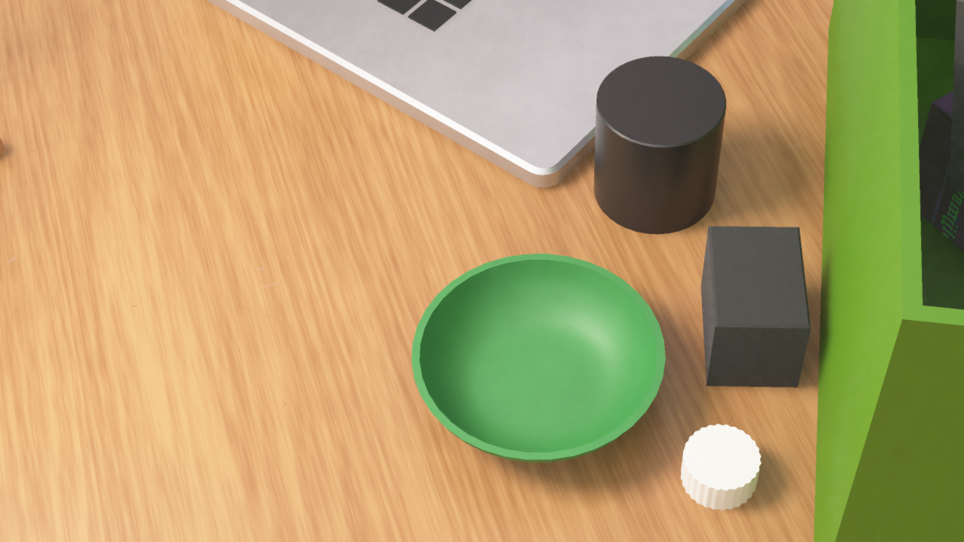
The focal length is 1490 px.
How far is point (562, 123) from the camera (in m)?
0.644
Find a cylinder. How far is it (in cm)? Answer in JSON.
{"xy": [657, 144], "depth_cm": 57.7}
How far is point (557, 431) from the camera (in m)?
0.554
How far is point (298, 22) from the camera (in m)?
0.690
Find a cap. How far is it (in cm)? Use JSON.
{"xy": [720, 467], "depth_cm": 53.1}
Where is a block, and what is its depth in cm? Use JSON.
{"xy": [754, 306], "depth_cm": 54.3}
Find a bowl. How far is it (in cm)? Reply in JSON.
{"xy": [538, 357], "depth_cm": 57.6}
